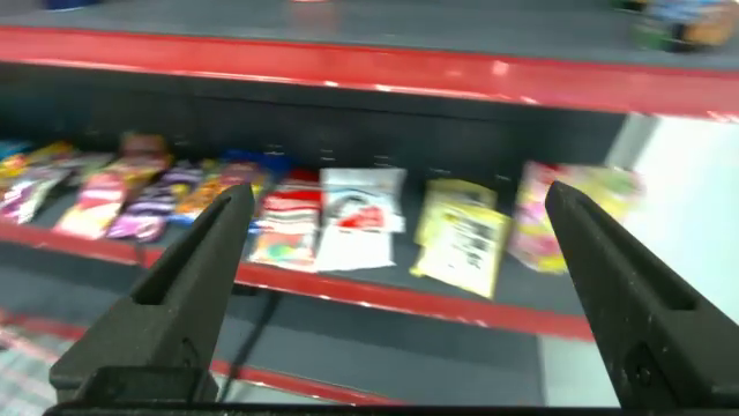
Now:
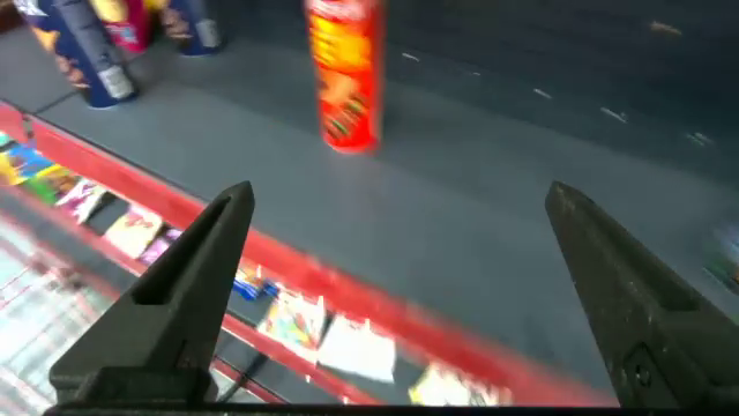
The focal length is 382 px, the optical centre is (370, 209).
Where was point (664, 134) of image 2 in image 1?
out of view
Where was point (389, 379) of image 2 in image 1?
[391, 264]
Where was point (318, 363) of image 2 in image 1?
[319, 271]
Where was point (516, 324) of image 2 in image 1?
[493, 41]
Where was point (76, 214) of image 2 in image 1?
[16, 214]
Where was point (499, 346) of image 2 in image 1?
[485, 50]
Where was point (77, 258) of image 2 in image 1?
[11, 306]
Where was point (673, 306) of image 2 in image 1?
on the gripper
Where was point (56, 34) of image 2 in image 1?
out of view
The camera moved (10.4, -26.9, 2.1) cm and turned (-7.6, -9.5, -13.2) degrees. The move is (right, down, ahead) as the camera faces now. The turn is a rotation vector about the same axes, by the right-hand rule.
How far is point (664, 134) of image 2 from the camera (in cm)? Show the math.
Same point in image 1: out of view, so can't triangulate
Depth by eye ≈ 42.7 cm
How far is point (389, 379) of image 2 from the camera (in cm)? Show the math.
Same point in image 1: (391, 264)
Lens distortion: small
Corrected for the turn = (391, 264) rotated by (7.6, 9.5, 13.2) degrees = (447, 225)
Shift in y = 225 - 379 = -154 px
Pixels from centre = 225 - 209 = 16 px
Depth = (focal length × move down - pixels from centre × move ahead) / shift = (382 × (-26.9) - 16 × 2.1) / (-154) = (-10275.8 - 33.6) / (-154) = -10309.4 / (-154) = 66.9 cm
